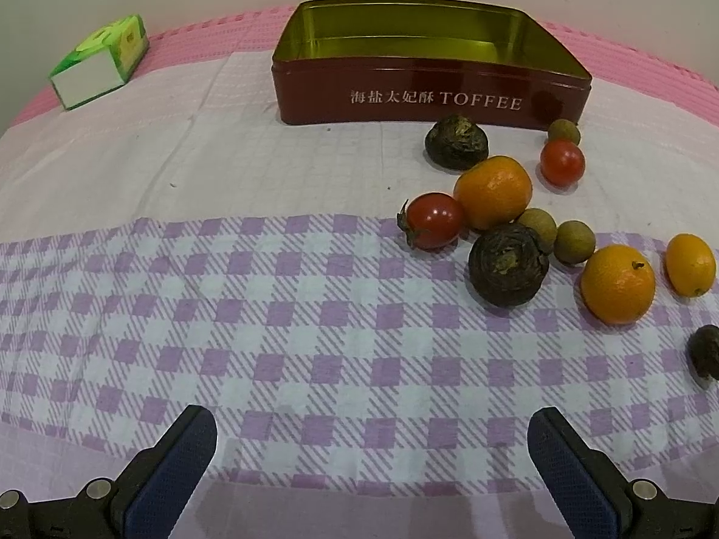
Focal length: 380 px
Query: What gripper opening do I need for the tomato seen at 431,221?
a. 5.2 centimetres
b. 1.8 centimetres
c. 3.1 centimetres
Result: c. 3.1 centimetres
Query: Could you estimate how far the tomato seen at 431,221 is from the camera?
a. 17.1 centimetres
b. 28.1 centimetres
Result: a. 17.1 centimetres
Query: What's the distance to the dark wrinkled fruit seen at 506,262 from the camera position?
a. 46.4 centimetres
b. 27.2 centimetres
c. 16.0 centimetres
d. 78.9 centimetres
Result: c. 16.0 centimetres
